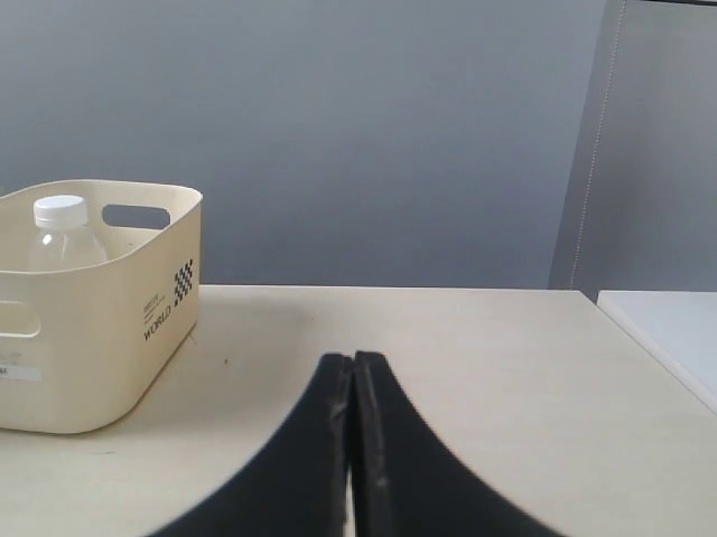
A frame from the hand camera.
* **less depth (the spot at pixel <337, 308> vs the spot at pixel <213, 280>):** the spot at pixel <337, 308>
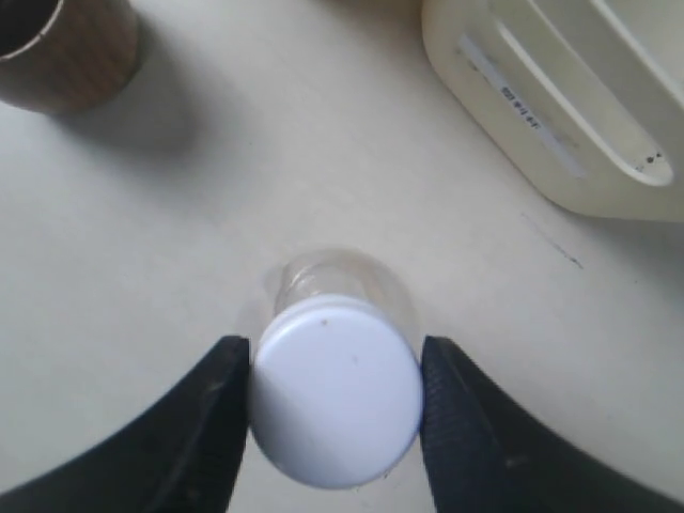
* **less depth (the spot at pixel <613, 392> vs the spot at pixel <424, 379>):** the spot at pixel <424, 379>
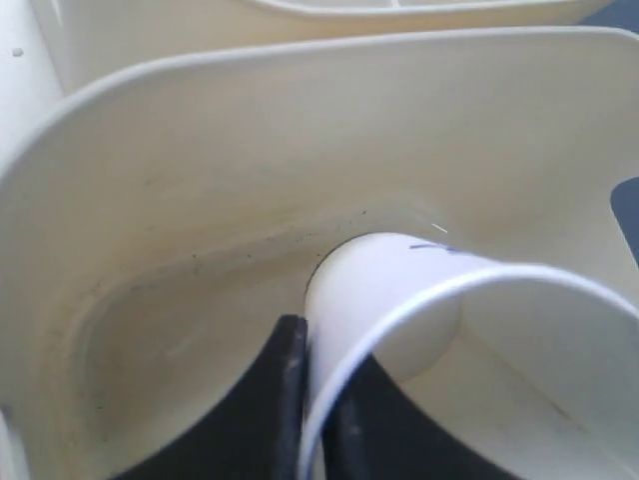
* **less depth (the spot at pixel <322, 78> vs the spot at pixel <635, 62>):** the spot at pixel <322, 78>
